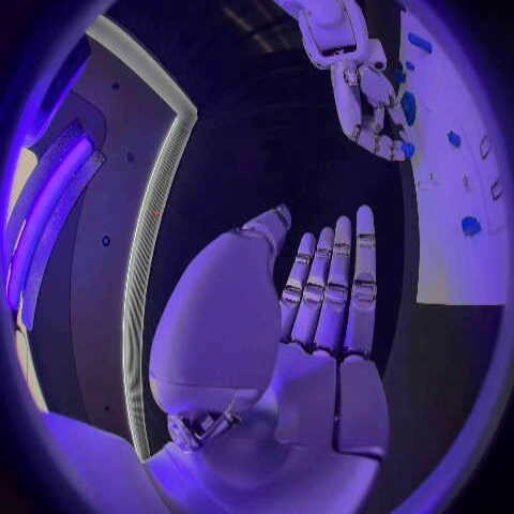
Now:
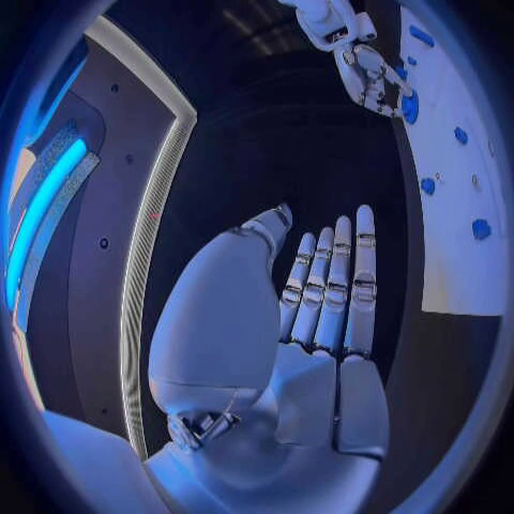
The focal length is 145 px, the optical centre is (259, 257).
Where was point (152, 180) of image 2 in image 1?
[153, 179]
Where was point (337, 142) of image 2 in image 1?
[337, 143]
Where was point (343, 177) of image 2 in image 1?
[342, 177]
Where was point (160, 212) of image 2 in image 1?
[161, 211]
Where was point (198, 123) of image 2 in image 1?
[199, 121]
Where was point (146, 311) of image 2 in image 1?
[147, 309]
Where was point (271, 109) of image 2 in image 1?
[271, 109]
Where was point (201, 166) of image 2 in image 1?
[202, 165]
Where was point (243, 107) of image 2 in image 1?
[243, 106]
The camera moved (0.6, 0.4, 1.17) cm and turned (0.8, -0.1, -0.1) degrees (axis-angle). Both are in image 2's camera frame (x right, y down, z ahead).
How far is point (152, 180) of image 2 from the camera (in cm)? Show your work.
Same point in image 1: (153, 179)
Lens distortion: too large to triangulate
Estimated depth ≈ 89.7 cm
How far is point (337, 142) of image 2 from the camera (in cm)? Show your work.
Same point in image 1: (337, 143)
Lens distortion: too large to triangulate
Estimated depth ≈ 53.8 cm
